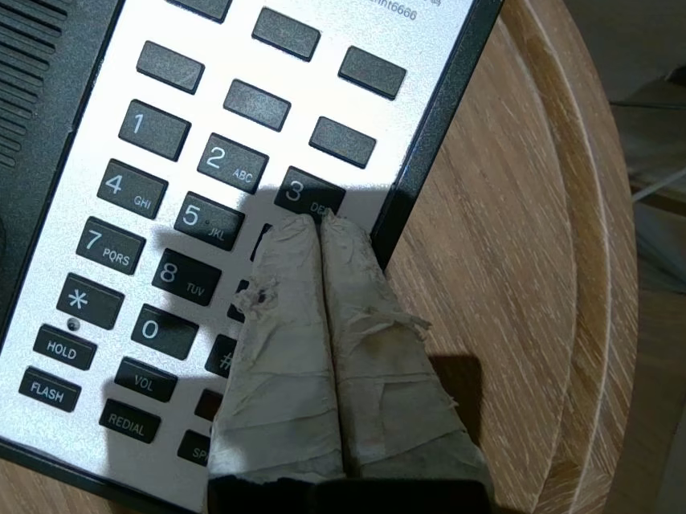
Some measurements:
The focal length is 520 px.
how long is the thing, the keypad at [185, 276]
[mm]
15
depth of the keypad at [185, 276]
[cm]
13
